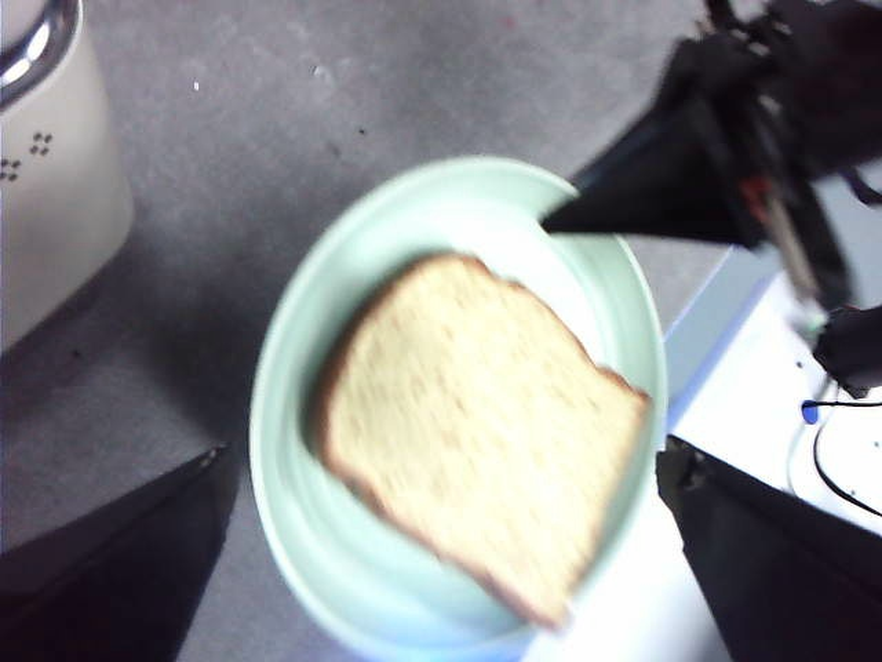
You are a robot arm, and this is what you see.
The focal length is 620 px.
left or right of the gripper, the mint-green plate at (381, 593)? Should be left.
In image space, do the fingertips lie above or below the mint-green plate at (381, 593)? The fingertips appear above the mint-green plate at (381, 593) in the photo.
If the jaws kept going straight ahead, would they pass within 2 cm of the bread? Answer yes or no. no
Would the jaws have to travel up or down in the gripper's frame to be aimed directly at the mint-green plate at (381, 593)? Move the gripper down.
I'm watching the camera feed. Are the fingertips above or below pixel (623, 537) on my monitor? In the picture, the fingertips are above pixel (623, 537).
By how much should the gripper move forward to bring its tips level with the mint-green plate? Still 6.1 cm.
